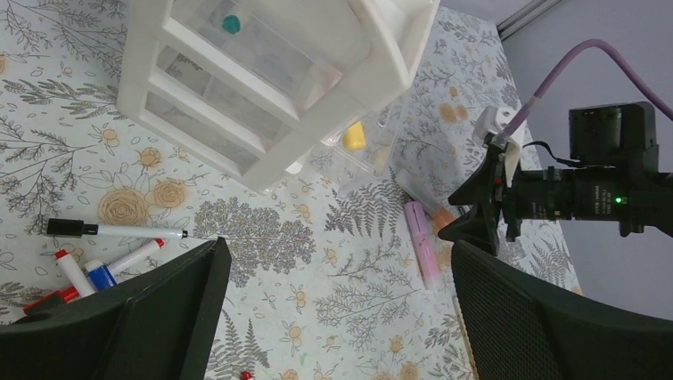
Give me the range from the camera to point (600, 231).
73.3 centimetres
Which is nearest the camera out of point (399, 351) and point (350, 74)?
Point (350, 74)
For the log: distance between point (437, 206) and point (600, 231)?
42.8 centimetres
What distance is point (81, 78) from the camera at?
35.3 centimetres
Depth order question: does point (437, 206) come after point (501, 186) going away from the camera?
Yep
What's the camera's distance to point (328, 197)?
45.9 centimetres
